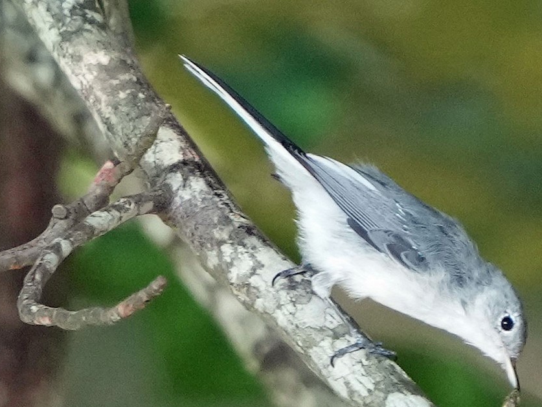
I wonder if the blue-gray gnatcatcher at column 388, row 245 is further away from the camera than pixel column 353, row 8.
No.
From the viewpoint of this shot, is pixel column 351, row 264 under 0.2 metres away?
No.
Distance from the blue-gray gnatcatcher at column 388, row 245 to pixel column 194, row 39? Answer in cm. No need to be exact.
Around 9 centimetres.
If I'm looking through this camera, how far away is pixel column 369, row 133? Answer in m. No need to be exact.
Around 0.28 metres.
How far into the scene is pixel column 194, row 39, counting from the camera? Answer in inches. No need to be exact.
Around 11 inches.
